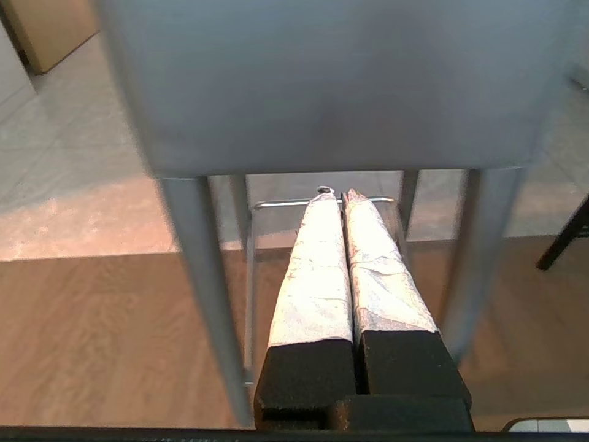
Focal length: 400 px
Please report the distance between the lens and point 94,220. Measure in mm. I'd say 1206 mm.
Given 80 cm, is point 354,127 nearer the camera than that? yep
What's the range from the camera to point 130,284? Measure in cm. About 101.0 cm from the camera.
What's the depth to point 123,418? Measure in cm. It's about 76.1 cm away.
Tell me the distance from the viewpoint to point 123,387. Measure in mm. 811 mm, roughly.
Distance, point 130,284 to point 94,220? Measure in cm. I'd say 31.5 cm.
